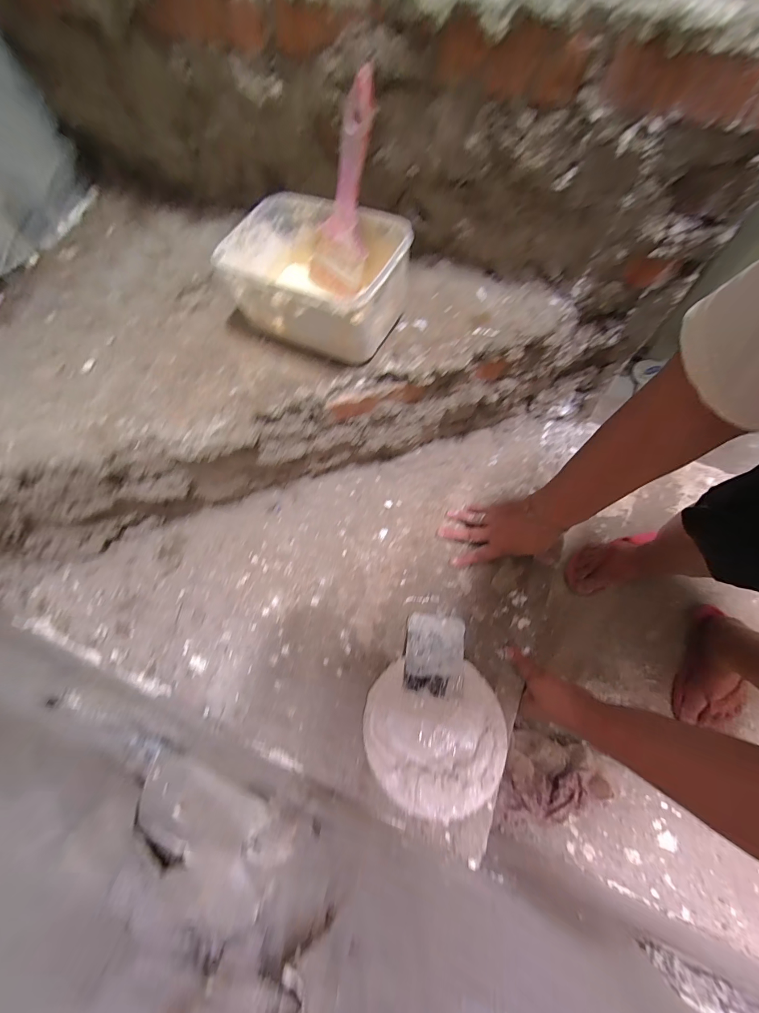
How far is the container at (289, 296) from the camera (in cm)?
40.2
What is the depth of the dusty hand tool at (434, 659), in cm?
47.7
